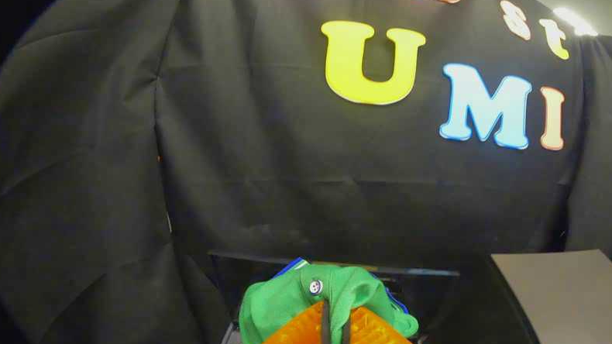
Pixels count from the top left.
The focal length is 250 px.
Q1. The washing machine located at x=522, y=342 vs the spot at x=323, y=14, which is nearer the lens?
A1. washing machine located at x=522, y=342

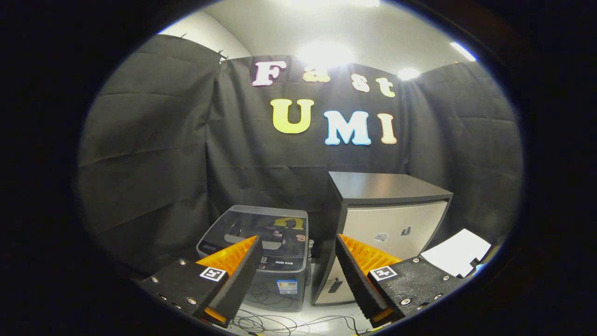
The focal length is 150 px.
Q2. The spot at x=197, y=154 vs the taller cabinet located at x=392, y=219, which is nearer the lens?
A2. taller cabinet located at x=392, y=219

